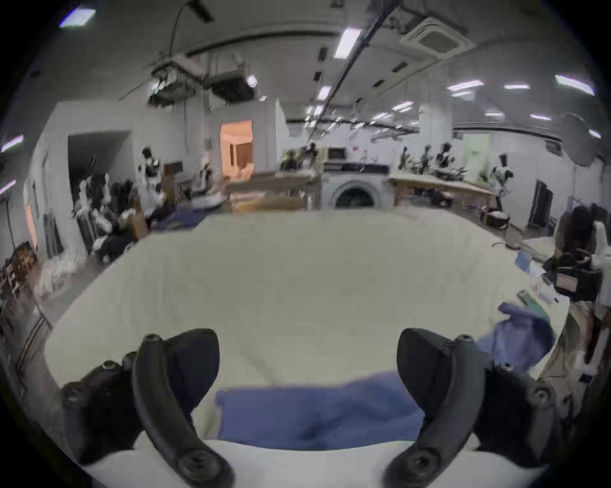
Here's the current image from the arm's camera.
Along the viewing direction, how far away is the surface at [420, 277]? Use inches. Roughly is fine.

17 in.

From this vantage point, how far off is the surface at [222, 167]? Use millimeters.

5722 mm.

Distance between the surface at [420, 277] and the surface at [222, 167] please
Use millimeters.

6864 mm.

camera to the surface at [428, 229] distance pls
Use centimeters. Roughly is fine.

75 cm.

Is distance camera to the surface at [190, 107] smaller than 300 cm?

No.

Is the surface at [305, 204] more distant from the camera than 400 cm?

No.

